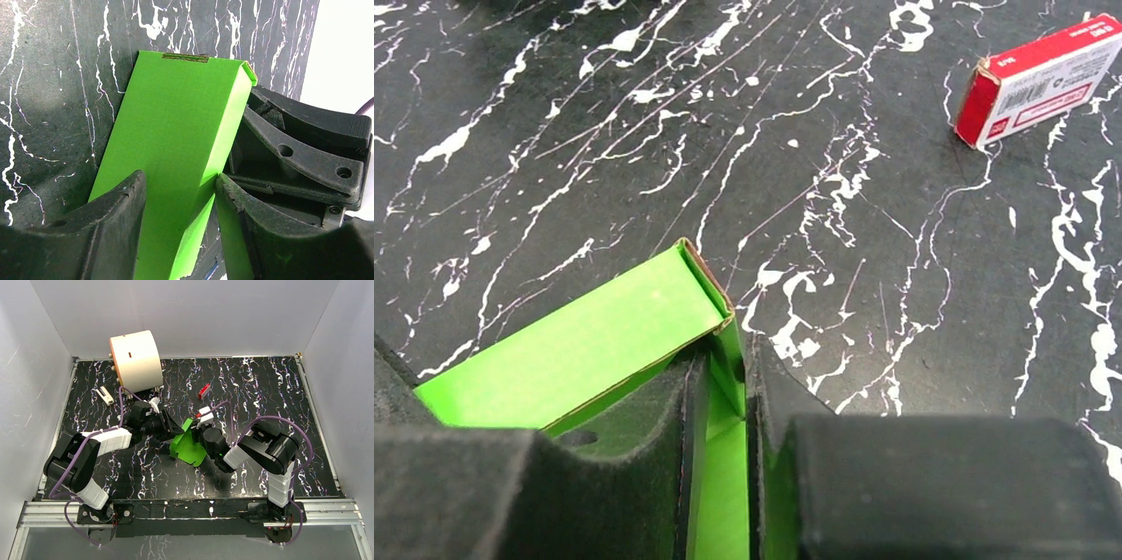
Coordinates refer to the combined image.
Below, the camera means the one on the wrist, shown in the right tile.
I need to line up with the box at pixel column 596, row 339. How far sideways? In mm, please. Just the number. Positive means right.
-26

